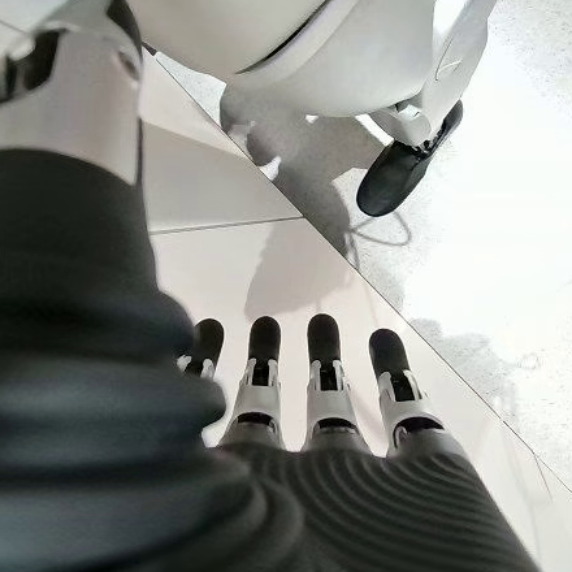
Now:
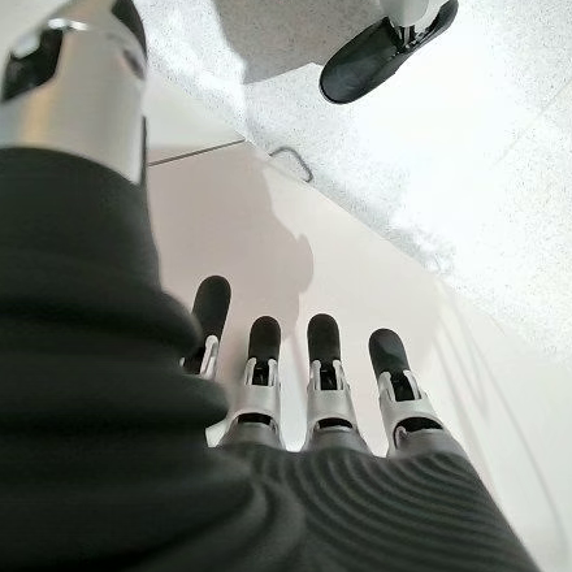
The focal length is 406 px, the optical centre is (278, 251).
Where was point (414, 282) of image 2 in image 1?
[442, 396]
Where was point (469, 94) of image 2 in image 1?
[539, 211]
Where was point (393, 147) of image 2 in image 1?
[450, 248]
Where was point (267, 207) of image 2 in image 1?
[294, 286]
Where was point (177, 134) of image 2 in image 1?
[230, 207]
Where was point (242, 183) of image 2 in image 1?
[277, 260]
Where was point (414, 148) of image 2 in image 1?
[472, 254]
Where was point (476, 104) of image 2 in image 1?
[545, 223]
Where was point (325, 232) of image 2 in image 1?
[351, 321]
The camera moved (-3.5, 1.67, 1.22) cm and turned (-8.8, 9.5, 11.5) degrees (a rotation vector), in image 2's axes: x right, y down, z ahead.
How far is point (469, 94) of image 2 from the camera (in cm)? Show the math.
Same point in image 1: (539, 211)
Lens distortion: too large to triangulate
Depth ≈ 55.7 cm
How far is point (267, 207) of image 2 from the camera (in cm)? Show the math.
Same point in image 1: (294, 286)
Lens distortion: small
Corrected for the turn = (294, 286) rotated by (8.8, -9.5, -11.5) degrees = (227, 227)
Parallax in x = 227 - 267 = -40 px
Pixels from centre = 227 - 278 = -51 px
Depth = (focal length * move right - pixels from centre * move ahead) / parallax = (406 * (-3.5) - (-51) * 1.22) / (-40) = (-1421 - (-62.22)) / (-40) = -1358.78 / (-40) = 34.0 cm
